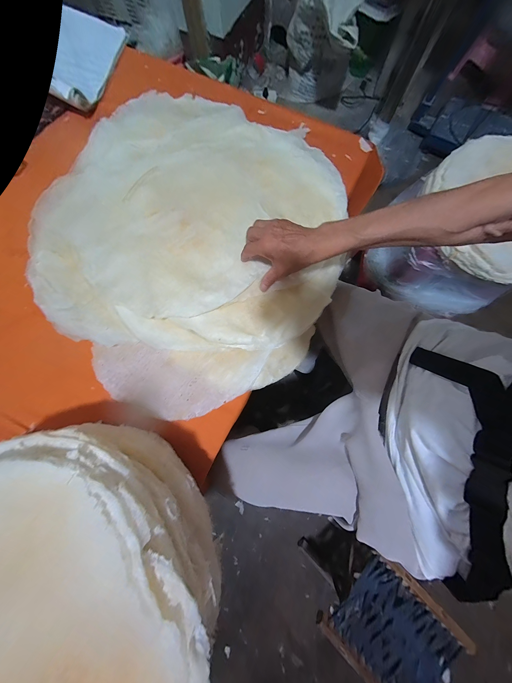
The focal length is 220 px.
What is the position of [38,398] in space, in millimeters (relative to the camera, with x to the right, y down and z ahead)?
(-401, 105, 410)

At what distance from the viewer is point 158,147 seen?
49.1cm

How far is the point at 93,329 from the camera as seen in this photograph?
419 mm

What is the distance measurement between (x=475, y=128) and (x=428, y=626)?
6.449ft

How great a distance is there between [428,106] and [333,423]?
167.5 cm

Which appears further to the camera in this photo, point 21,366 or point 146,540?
point 21,366

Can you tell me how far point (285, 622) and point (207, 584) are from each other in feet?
2.934

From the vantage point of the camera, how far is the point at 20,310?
441mm

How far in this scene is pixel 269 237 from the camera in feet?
1.139

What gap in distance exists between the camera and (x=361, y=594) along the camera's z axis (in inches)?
22.51

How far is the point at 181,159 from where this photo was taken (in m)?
0.473

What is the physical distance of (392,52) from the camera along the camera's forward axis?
108.7 centimetres

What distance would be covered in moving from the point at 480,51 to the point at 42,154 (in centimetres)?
207.8

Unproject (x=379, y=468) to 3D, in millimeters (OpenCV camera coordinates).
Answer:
(199, 204, 357)

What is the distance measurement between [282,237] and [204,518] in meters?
0.422

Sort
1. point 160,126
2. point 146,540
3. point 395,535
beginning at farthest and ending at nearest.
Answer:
point 160,126 → point 395,535 → point 146,540

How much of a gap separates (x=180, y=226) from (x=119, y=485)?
0.425m

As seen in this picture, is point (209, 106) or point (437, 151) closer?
point (209, 106)

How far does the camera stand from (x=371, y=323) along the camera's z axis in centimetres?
44.5

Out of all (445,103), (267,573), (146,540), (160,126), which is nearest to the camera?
(146,540)

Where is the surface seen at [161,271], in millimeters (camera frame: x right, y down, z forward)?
(-175, -129, 411)

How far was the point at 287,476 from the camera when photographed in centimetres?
42.0

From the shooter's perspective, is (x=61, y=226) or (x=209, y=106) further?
(x=209, y=106)
